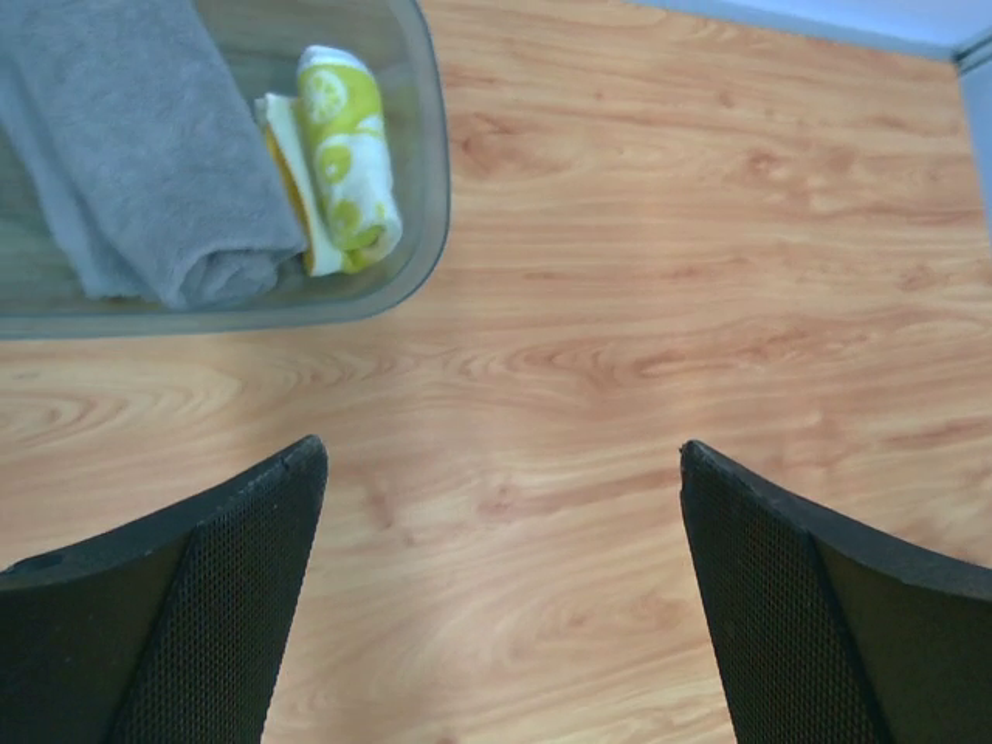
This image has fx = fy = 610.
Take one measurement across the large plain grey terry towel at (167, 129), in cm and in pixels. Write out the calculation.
Actual span ≈ 12.6 cm
Endpoints: (37, 190), (241, 96)
Span in the image = √((241 − 37)² + (190 − 96)²) = 225 px
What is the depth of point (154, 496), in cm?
36.3
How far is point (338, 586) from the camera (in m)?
0.398
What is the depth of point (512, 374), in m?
0.469
